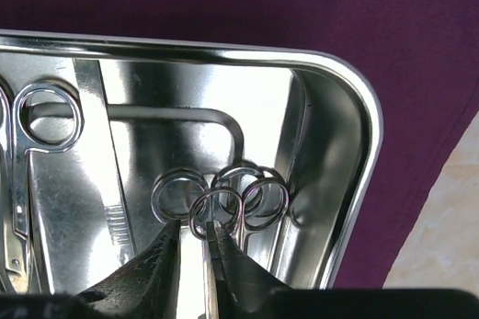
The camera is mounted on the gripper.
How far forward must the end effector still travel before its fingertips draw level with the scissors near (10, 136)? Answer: 2.3 cm or so.
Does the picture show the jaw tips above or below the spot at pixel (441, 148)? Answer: The jaw tips appear below the spot at pixel (441, 148) in the picture.
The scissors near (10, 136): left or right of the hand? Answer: Left, as far as I can tell.
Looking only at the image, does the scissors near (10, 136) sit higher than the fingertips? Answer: Yes.
